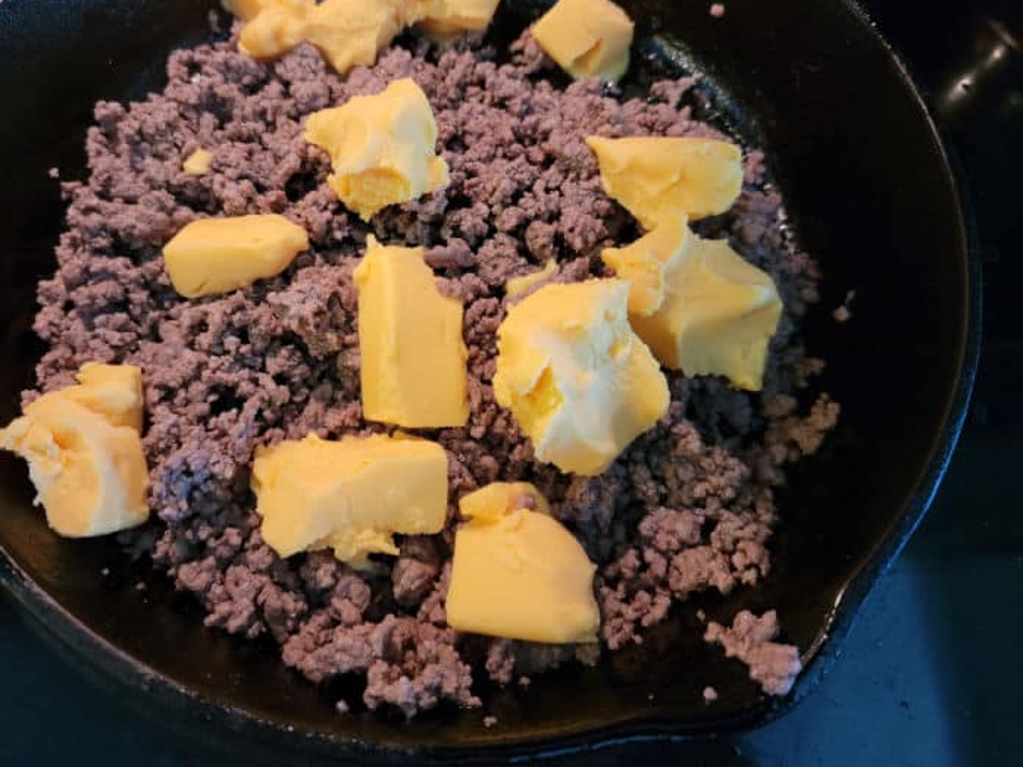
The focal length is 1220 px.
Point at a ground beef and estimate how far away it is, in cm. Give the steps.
Position in the image: (315, 351)
Edges: (62, 187), (767, 528)
Size in the image = √((767 - 62)² + (528 - 187)²) = 783 px
Actual size ≈ 23.6 cm
Depth = focal length × actual size / size in the image = 1220 × 23.6 / 783 = 36.8 cm
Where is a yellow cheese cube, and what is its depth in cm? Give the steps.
Position in the image: (349, 494)
Edges: (257, 500), (446, 487)
Size in the image = √((446 - 257)² + (500 - 487)²) = 189 px
Actual size ≈ 5.1 cm
Depth = focal length × actual size / size in the image = 1220 × 5.1 / 189 = 32.9 cm
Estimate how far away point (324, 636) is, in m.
0.342
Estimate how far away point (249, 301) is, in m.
0.362
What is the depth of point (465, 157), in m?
0.387
